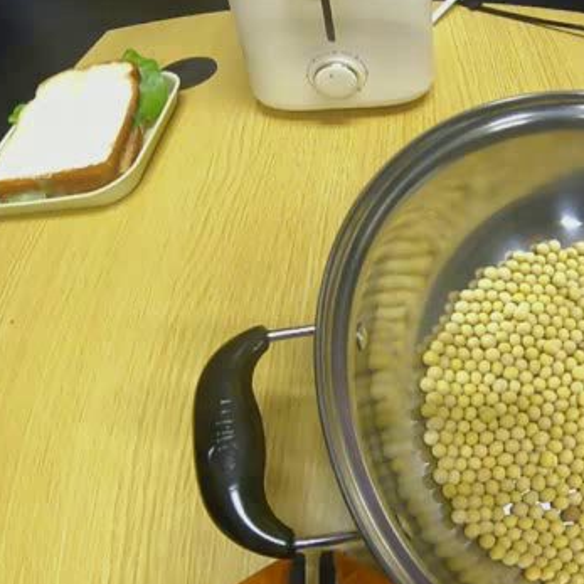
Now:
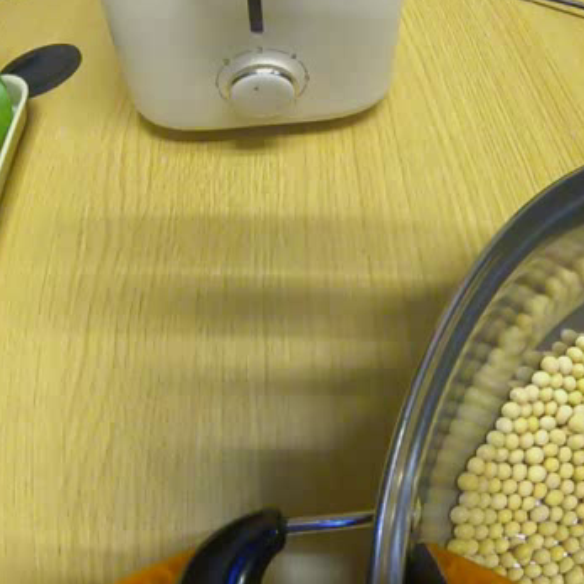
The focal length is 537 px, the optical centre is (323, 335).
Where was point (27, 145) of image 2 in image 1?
[177, 117]
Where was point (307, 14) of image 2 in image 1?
[362, 26]
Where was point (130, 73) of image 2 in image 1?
[250, 71]
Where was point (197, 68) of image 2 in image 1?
[293, 65]
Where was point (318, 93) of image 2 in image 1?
[376, 84]
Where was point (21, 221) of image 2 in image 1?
[166, 162]
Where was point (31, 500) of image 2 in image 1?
[136, 325]
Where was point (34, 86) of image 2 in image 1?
[184, 82]
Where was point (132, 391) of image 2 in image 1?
[227, 258]
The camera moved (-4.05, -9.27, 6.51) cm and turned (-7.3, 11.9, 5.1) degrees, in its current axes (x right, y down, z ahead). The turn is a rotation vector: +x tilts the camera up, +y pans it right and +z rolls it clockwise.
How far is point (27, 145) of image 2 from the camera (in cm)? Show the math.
Same point in image 1: (177, 117)
Lens distortion: too large to triangulate
Depth by eye ≈ 22.1 cm
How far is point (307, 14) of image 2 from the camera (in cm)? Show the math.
Same point in image 1: (362, 26)
Lens distortion: too large to triangulate
Depth by eye ≈ 16.2 cm
